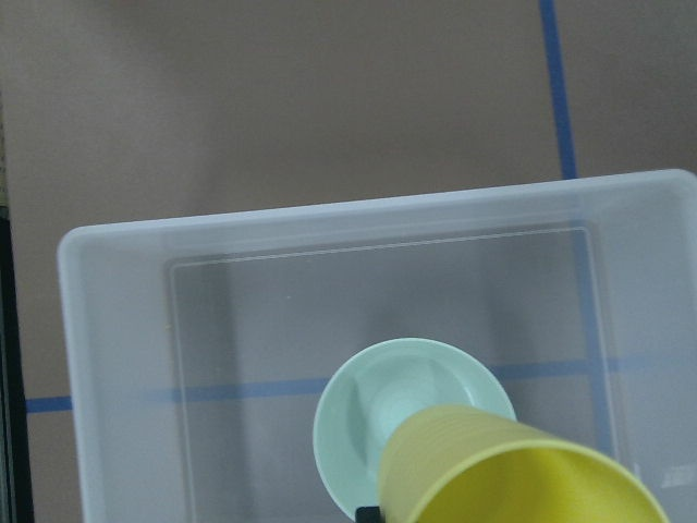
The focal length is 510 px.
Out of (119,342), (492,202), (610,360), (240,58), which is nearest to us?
(492,202)

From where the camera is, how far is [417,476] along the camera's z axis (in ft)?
0.56

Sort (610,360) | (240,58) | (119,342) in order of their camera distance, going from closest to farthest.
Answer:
(119,342) → (610,360) → (240,58)

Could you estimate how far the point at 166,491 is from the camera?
344mm

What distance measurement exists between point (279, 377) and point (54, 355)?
0.16 meters

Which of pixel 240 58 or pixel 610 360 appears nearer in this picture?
pixel 610 360

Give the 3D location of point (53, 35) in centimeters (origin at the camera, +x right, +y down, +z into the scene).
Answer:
(-21.8, -16.9, 37.2)

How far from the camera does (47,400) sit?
36.2 centimetres

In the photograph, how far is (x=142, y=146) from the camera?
1.196 ft

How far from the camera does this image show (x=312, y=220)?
0.27 metres

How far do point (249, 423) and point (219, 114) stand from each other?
0.717ft

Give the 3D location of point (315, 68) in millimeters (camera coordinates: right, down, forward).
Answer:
(-24, -140, 360)

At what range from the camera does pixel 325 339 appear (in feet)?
1.15

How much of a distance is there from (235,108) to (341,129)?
7.7 cm

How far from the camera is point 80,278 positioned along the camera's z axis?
0.27m

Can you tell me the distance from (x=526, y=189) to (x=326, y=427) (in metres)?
0.20

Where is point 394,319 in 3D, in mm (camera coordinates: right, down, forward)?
(31, 38, 349)

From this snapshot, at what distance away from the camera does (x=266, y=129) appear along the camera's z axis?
1.181 feet

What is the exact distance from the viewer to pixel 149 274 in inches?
13.85

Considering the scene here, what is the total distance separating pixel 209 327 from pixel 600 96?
314 millimetres

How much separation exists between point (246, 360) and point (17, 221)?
0.644ft

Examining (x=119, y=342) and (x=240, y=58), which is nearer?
(x=119, y=342)
